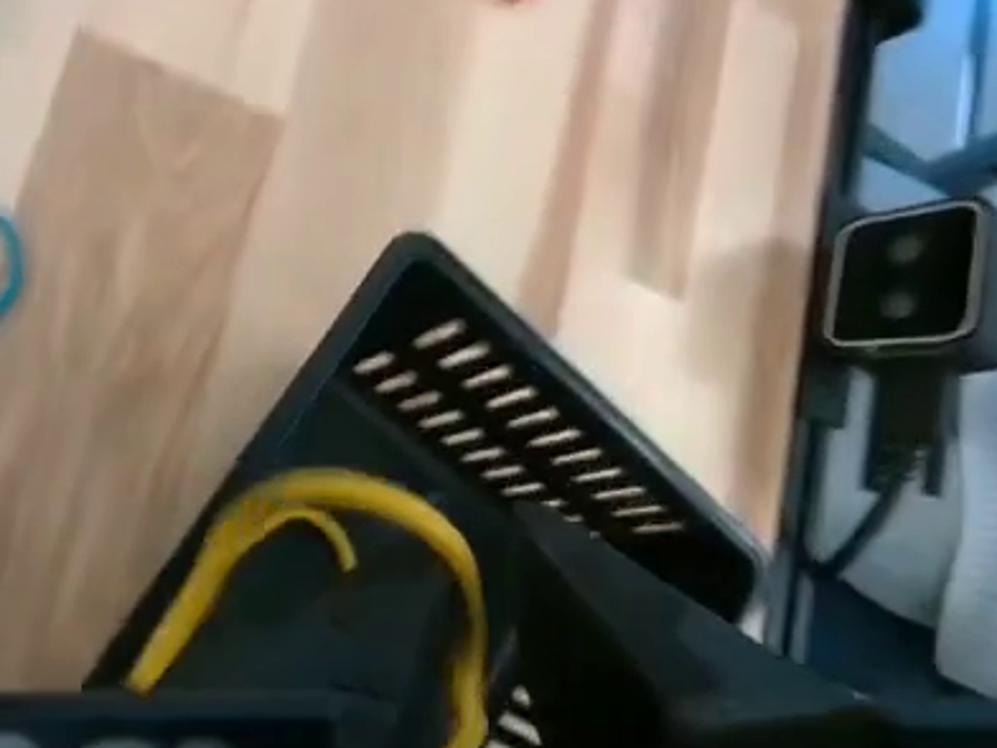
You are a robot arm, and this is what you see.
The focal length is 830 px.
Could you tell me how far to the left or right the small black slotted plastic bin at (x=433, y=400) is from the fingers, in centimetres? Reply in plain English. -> 0.6 cm to the left.
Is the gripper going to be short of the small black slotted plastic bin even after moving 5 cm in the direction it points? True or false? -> true
